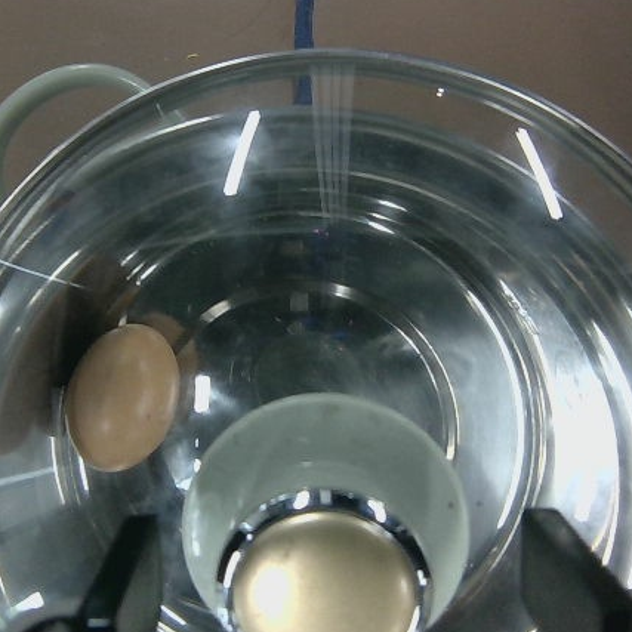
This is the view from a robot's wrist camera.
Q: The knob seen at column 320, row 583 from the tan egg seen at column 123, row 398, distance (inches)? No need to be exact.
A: About 5 inches, straight-line.
